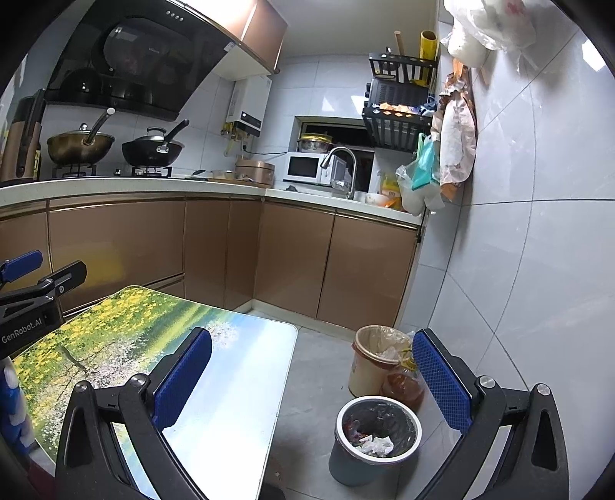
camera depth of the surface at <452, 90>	26 in
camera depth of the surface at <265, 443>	11 in
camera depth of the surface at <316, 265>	53 in
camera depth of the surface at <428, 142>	36 in
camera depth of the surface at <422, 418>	25 in
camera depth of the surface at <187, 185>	32 in
